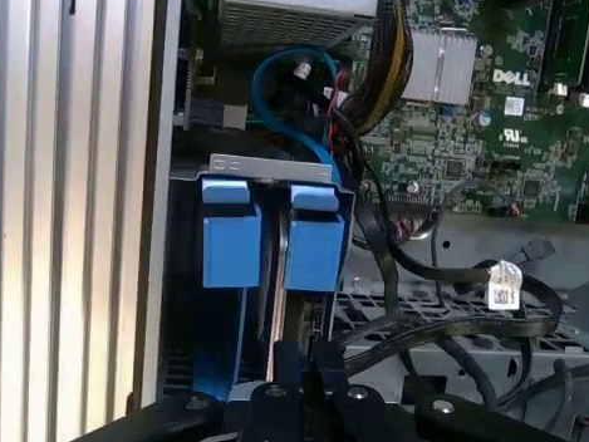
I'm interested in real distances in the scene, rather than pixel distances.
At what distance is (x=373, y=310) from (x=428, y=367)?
5.6 centimetres

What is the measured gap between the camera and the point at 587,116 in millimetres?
340

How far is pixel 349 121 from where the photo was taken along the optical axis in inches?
9.22

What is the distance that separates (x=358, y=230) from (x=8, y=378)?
0.856 ft

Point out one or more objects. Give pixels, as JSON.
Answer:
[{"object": "blue cable", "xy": [259, 99]}]

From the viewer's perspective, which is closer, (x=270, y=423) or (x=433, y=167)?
(x=270, y=423)

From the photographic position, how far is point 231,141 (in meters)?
0.22

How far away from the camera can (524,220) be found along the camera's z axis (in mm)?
355

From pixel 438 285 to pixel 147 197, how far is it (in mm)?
247

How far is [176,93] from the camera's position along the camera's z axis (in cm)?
17.6

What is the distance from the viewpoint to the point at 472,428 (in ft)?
0.33

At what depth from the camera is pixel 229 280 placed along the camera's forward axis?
18.0 cm

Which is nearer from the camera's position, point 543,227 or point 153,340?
point 153,340

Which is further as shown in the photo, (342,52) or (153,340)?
(342,52)

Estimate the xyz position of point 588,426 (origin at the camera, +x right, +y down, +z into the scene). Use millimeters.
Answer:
(132, 93, 233)

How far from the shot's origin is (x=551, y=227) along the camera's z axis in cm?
36.1

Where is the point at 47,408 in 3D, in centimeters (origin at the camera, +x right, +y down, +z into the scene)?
(-17.5, 13.3, 34.1)

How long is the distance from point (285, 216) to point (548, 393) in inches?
6.86
